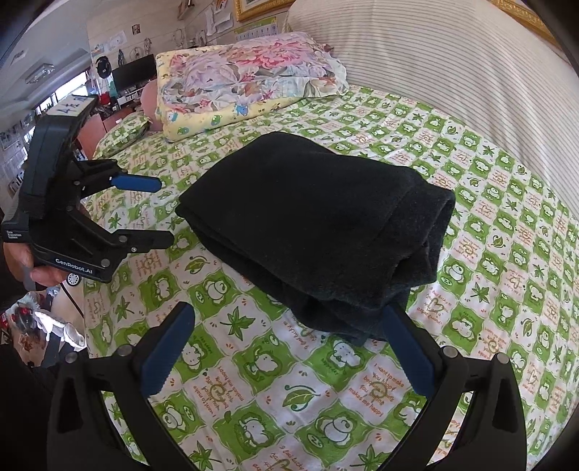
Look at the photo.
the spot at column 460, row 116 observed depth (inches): 11.8
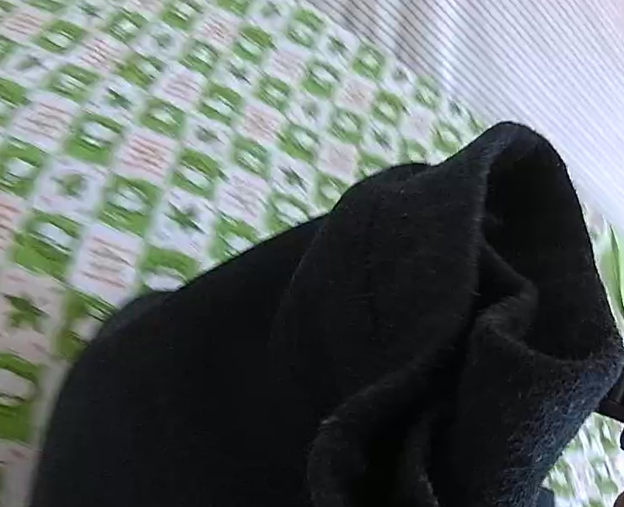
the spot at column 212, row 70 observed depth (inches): 18.3
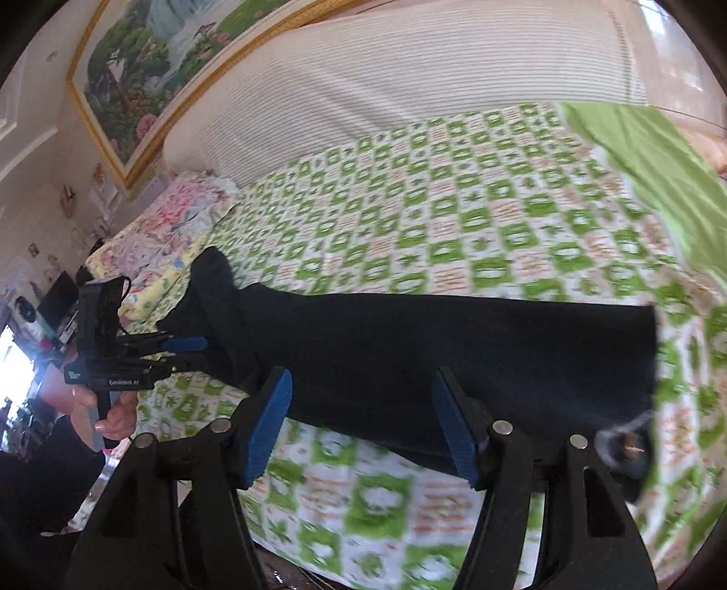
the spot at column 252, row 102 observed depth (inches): 21.1
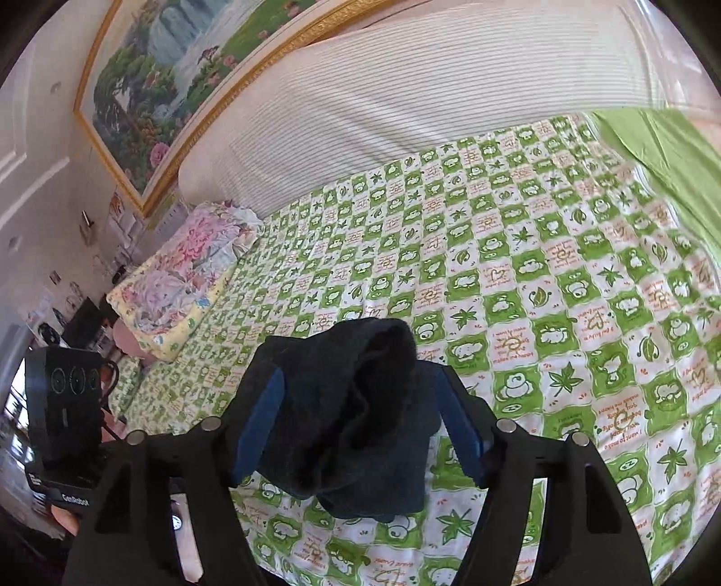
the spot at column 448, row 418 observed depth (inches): 3.7
